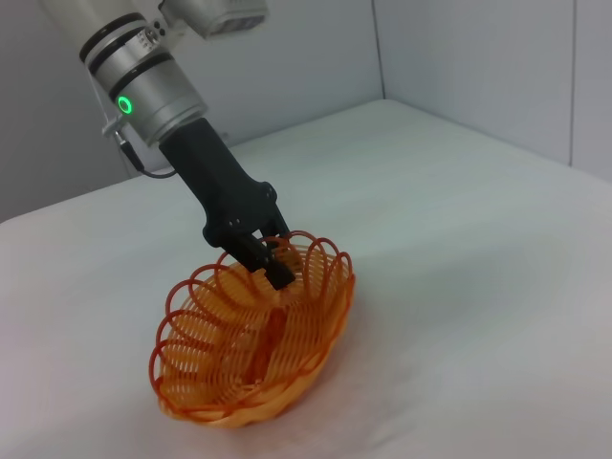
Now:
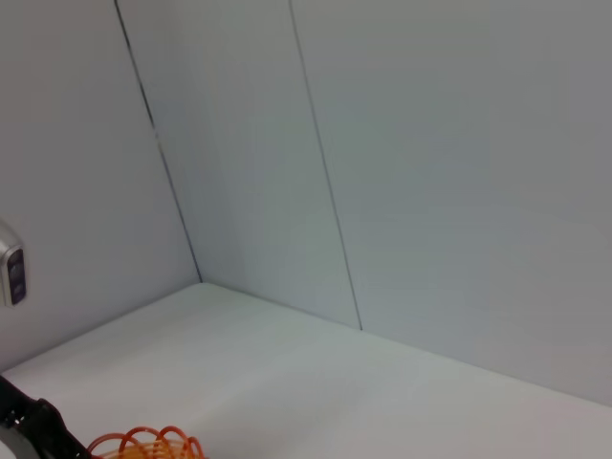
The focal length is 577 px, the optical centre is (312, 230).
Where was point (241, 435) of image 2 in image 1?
[427, 248]
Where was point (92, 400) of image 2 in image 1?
[279, 193]
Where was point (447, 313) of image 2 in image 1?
out of view
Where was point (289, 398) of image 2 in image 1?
[480, 223]
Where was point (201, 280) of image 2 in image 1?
[384, 96]
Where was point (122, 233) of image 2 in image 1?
[314, 34]
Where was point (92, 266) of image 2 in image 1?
[282, 66]
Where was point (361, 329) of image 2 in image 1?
[571, 166]
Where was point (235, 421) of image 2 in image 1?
[421, 234]
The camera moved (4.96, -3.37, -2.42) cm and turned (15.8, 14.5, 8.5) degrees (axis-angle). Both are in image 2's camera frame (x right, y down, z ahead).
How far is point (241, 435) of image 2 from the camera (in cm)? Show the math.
Same point in image 1: (427, 248)
Lens distortion: small
With the camera's turn undone = (427, 248) rotated by (-15.8, -14.5, -8.5) degrees = (294, 404)
Disparity in x = 294 − 241 = 53 px
Pixels from centre = 294 − 312 = -18 px
Depth = (focal length × move right − pixels from centre × move ahead) ÷ disparity = (577 × 4.96 − (-18) × (-2.42)) ÷ 53 = (2861.92 − 43.56) ÷ 53 = 2818.36 ÷ 53 = 53.2 cm
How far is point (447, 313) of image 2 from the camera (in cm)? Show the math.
Same point in image 1: out of view, so can't triangulate
Estimated depth ≈ 55.1 cm
